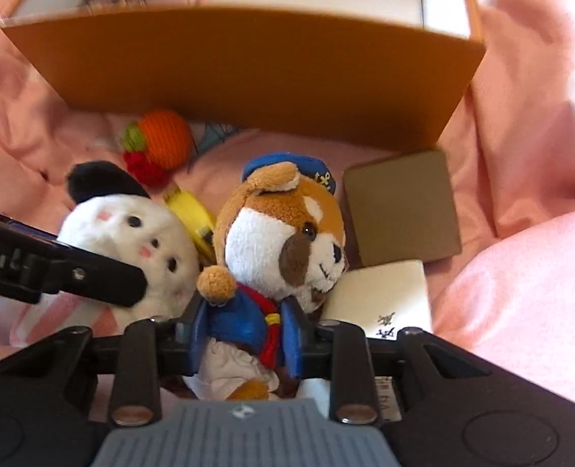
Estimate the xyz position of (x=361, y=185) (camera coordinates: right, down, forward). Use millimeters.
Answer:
(39, -25, 196)

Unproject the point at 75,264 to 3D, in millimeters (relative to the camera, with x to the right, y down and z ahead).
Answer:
(-74, 12, 121)

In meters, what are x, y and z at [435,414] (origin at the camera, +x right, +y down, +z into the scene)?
(0.026, 0.031, 0.056)

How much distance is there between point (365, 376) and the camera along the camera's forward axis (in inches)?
2.77

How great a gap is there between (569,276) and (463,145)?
0.402 ft

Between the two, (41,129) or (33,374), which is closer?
(33,374)

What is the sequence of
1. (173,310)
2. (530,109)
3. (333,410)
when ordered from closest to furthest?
(333,410) → (173,310) → (530,109)

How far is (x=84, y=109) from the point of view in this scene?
27.5cm

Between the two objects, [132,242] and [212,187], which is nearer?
[132,242]

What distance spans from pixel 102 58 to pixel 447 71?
0.663ft

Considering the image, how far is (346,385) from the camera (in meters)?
0.068

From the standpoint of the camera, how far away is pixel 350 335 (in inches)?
3.60

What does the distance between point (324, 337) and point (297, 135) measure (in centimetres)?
18.7

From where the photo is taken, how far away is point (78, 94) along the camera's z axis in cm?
25.2

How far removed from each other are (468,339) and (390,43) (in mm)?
146

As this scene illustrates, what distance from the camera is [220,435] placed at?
5.3 centimetres

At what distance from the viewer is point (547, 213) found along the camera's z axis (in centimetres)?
21.4

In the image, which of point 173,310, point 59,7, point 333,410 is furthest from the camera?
point 59,7

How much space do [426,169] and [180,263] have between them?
0.132 metres

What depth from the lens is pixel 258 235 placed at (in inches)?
5.33

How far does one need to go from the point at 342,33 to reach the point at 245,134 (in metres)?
0.121

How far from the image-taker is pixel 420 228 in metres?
0.195

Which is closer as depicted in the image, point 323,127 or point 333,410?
point 333,410
